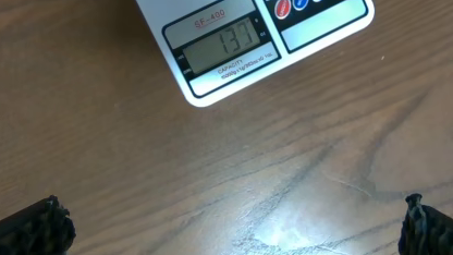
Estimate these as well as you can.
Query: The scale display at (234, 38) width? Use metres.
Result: 0.019 metres
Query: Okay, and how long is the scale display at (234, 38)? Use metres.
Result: 0.052 metres
